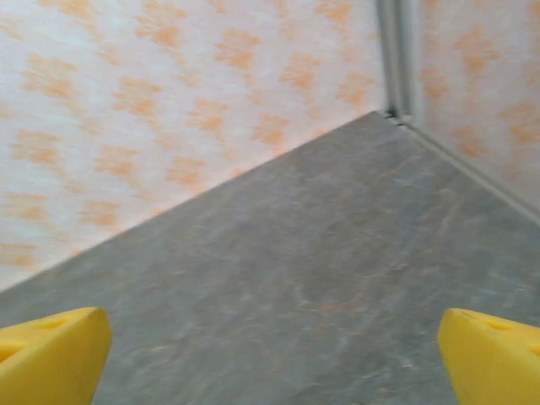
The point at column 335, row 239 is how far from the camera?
About 35.8 cm from the camera.
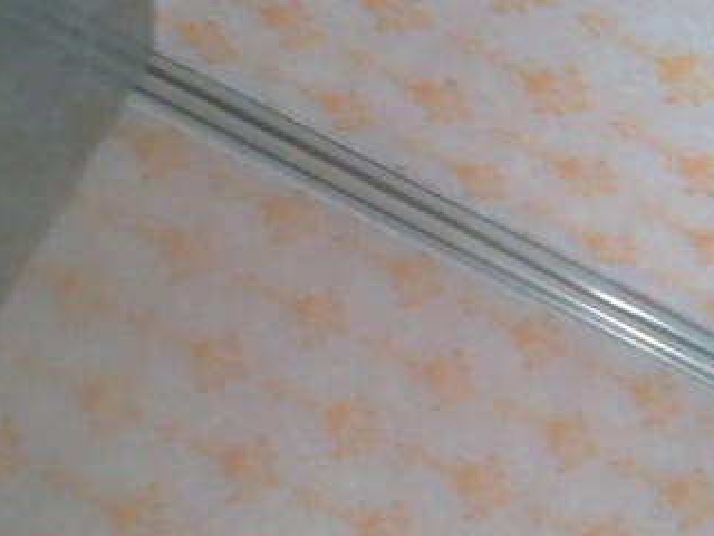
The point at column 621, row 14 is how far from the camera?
About 52.1 cm from the camera.
